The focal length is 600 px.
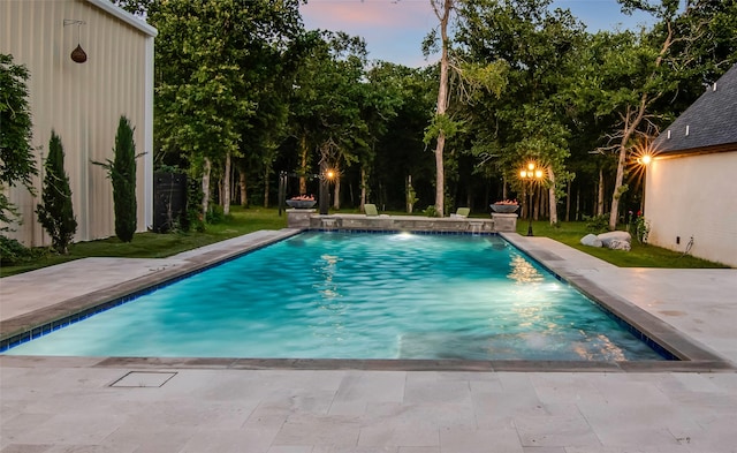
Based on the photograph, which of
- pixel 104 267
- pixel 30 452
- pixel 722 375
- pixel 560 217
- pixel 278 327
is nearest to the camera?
pixel 30 452

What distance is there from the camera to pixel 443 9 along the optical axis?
25641 mm

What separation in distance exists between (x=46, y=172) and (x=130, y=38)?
642 cm

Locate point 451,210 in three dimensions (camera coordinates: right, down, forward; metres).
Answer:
(4.95, -0.96, 35.62)

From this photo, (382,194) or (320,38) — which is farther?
(382,194)

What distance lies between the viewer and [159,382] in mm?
4832

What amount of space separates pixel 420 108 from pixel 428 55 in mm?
9678

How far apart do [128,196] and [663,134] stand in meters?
15.4

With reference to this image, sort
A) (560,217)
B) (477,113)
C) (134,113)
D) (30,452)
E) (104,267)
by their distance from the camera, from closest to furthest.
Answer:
(30,452) < (104,267) < (134,113) < (477,113) < (560,217)

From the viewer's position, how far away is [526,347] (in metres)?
7.16

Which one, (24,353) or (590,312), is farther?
(590,312)

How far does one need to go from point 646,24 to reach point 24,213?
21.6 metres

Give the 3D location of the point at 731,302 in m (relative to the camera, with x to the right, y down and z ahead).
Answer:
(5.04, 1.05, 8.34)

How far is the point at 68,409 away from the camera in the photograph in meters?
4.16

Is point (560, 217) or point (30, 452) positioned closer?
point (30, 452)

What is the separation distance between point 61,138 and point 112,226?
10.6ft

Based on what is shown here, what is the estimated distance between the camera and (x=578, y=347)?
7.19 metres

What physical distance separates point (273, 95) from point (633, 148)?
14.7 m

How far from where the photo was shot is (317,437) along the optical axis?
373 centimetres

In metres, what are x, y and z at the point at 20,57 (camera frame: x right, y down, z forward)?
(-7.33, -3.56, 12.66)

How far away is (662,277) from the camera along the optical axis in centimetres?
1068

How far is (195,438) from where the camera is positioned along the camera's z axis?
369 cm

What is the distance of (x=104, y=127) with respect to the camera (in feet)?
52.0
